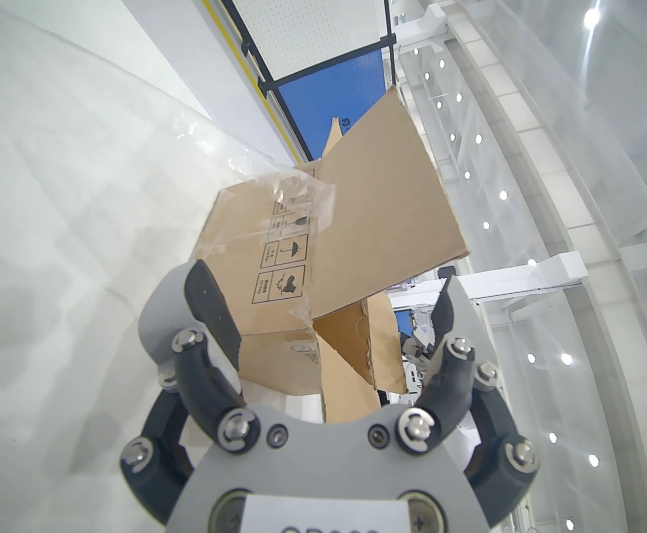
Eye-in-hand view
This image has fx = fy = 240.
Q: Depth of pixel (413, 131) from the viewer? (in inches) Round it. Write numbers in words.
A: eight inches
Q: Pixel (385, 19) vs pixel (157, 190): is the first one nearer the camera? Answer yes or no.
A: no
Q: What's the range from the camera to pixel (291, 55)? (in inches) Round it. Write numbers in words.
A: seventy-three inches
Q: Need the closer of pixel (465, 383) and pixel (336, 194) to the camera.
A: pixel (465, 383)
